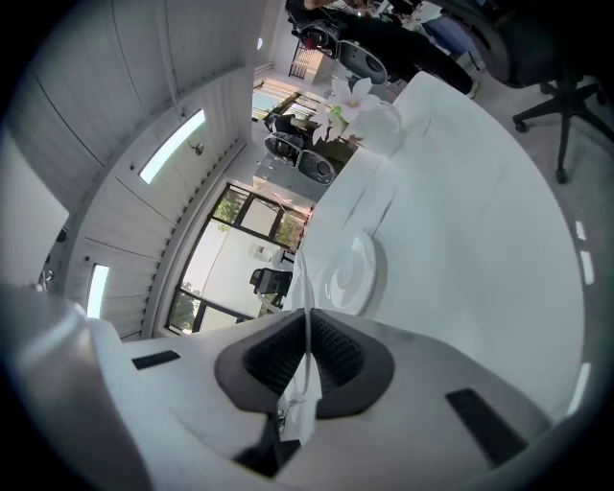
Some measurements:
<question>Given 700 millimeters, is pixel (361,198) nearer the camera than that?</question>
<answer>yes</answer>
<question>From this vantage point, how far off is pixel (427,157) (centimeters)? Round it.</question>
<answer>Roughly 14 centimeters from the viewpoint.</answer>
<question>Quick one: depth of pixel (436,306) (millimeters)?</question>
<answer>86 millimeters, roughly.</answer>
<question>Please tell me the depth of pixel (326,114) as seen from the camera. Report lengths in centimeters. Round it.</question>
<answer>Its depth is about 18 centimeters.</answer>
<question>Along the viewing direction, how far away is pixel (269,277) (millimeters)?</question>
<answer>Pixel (269,277) sits about 2428 millimeters away.</answer>
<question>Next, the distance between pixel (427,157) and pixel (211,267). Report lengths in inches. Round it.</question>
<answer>My estimate is 142 inches.</answer>
